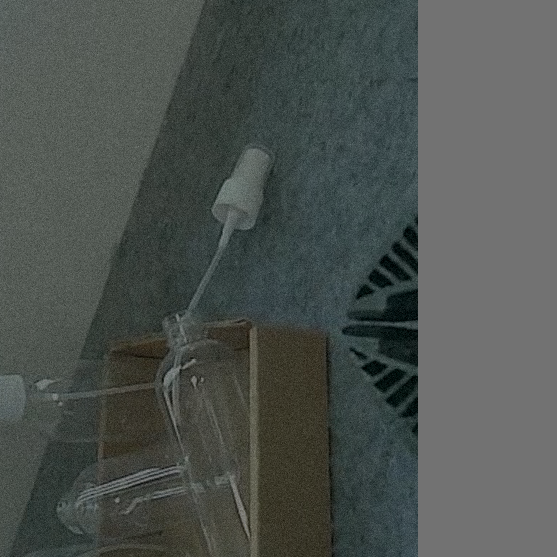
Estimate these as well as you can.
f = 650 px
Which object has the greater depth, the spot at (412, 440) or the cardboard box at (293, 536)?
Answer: cardboard box at (293, 536)
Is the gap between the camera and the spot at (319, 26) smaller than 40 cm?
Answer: yes
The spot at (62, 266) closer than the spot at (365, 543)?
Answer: no
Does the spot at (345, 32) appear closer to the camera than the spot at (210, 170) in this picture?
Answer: yes
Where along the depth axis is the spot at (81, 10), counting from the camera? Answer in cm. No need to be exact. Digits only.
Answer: 40
